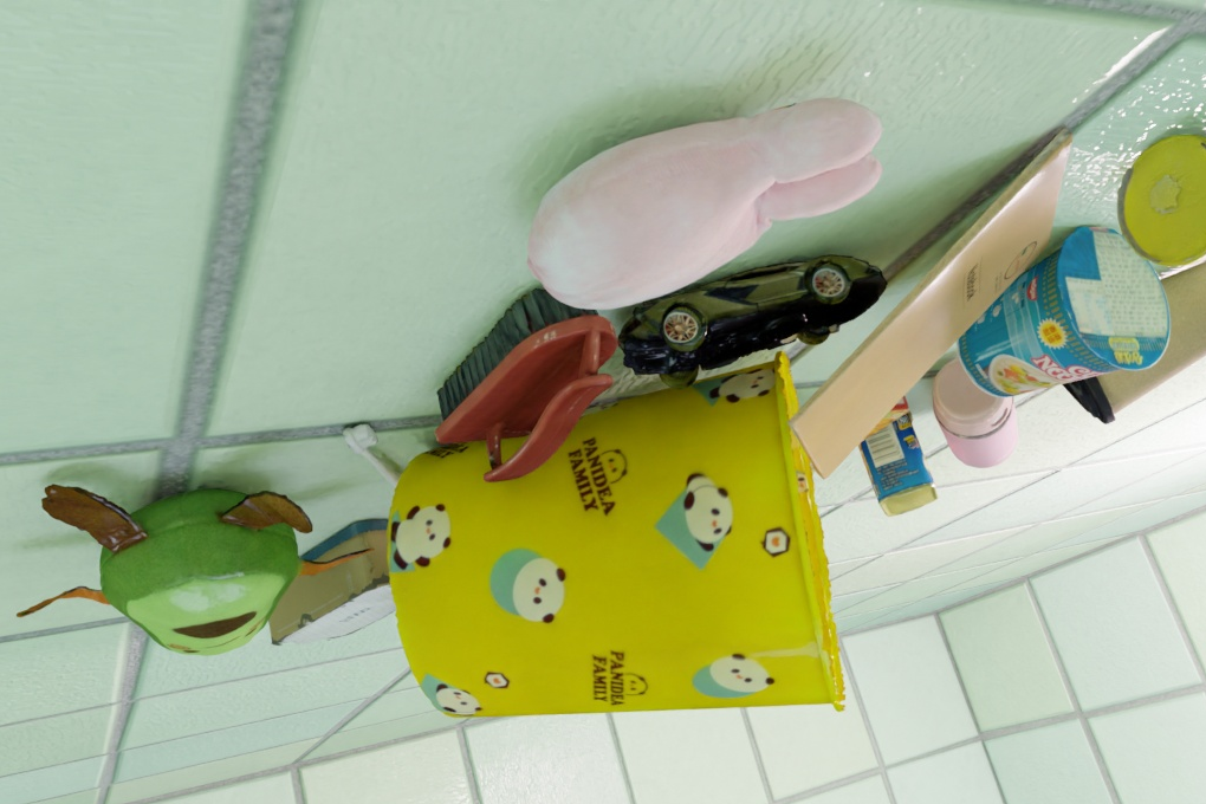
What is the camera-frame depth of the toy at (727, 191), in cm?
47.2
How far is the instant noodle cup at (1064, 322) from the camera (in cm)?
73.2
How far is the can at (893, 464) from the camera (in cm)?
99.2
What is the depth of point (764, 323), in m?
0.603
